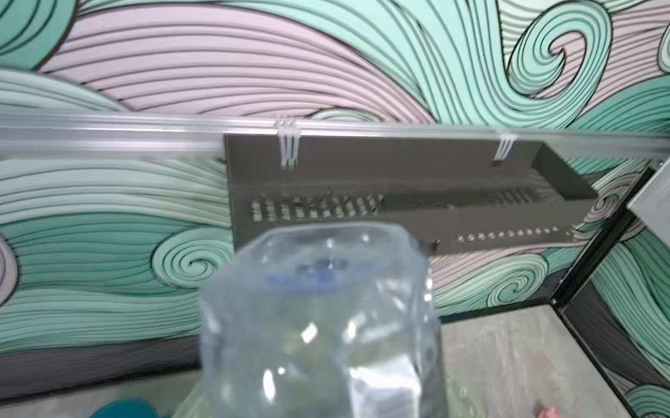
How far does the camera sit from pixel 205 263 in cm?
52.8

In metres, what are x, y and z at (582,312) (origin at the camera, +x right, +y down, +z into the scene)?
(0.568, 0.221, 0.772)

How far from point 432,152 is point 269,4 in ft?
0.72

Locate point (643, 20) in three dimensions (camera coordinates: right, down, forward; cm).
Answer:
(38.8, -22.0, 44.9)

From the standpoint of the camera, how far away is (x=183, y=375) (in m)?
0.59

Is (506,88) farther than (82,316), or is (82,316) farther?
(82,316)

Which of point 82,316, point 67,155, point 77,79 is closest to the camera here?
point 77,79

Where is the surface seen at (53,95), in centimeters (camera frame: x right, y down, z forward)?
(-23.6, -8.7, 36.4)

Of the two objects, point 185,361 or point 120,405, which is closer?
point 120,405

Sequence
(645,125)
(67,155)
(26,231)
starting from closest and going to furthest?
(67,155)
(26,231)
(645,125)

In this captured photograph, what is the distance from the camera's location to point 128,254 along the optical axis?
1.602 feet

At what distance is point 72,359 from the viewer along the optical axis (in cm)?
56.1

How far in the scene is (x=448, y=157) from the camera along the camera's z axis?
457 mm

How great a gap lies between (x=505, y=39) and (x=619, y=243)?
528 millimetres

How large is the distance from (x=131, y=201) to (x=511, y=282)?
2.263 feet

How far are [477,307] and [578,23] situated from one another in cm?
53.6

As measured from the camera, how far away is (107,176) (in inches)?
16.71

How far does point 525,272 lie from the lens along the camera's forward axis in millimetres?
739

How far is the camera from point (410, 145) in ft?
1.42

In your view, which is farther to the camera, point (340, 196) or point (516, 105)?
point (516, 105)

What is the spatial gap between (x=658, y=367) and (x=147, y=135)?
2.915 feet

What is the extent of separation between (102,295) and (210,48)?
337 mm

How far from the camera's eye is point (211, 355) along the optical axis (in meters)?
0.10
